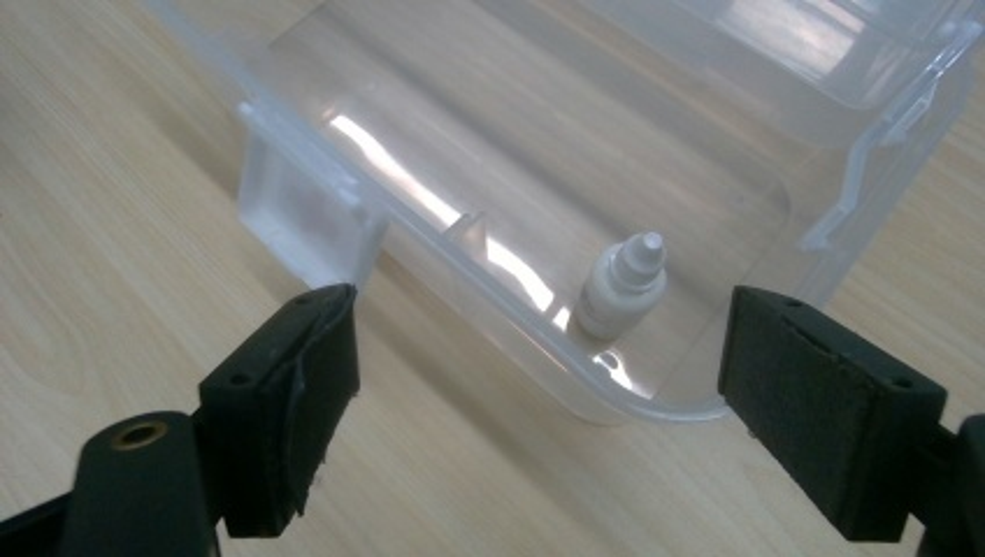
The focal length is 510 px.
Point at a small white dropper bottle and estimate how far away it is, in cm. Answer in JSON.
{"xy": [619, 286], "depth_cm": 19.2}
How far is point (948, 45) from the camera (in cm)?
29.8
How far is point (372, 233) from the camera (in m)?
0.17
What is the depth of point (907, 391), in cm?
6.3
